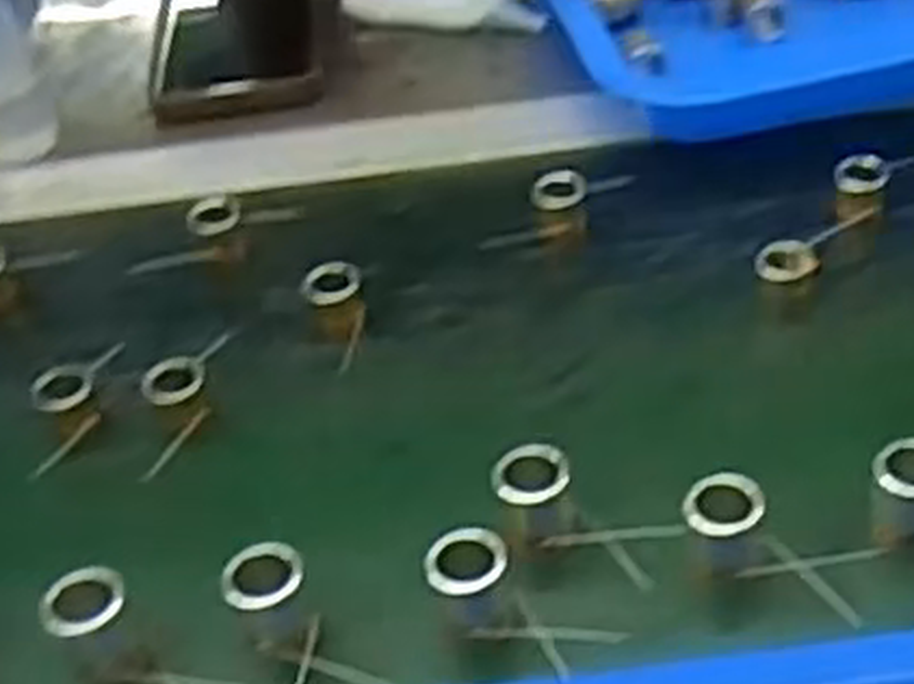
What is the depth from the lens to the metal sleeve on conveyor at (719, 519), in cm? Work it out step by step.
Edges: (722, 471), (722, 579)
True size parallel to the image plane: about 3.3 cm
Apparent size = 579 - 471 = 108 px
Focal length: about 1360 px
Distance from the camera = focal length * true size / apparent size = 1360 * 3.3 / 108 = 41.6 cm
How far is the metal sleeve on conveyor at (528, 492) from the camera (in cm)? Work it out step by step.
Edges: (531, 443), (531, 554)
True size parallel to the image plane: about 3.5 cm
Apparent size = 554 - 443 = 111 px
Distance from the camera = focal length * true size / apparent size = 1360 * 3.5 / 111 = 42.9 cm
